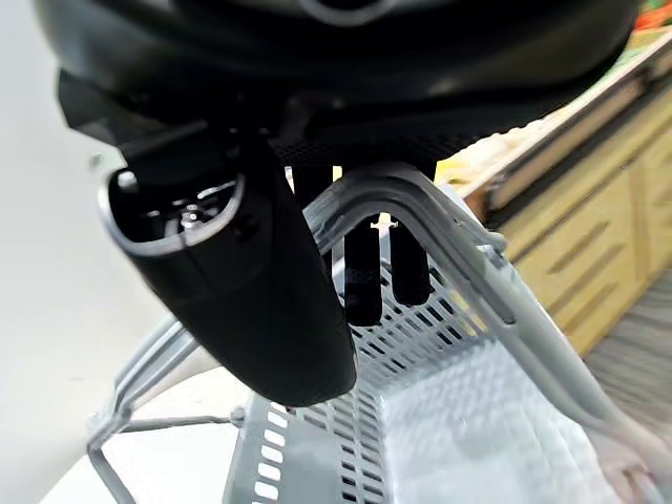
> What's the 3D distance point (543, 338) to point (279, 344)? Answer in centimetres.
7.4 centimetres
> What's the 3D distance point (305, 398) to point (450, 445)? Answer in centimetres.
32.6 centimetres
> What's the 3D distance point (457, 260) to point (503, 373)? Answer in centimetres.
32.4 centimetres
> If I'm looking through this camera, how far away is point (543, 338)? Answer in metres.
0.089 metres
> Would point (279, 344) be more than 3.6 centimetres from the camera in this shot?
yes
